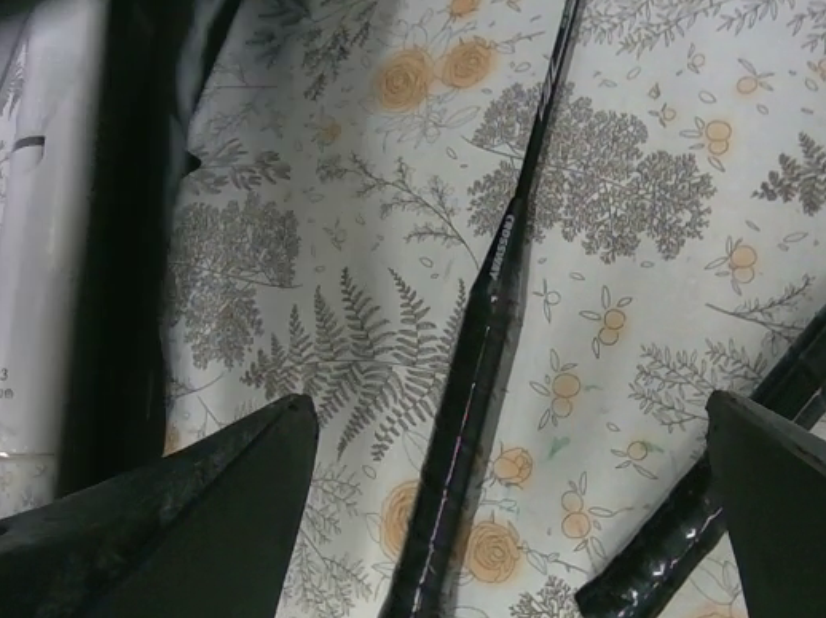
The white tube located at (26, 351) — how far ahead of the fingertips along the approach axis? 14.7 cm
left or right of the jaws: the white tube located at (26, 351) left
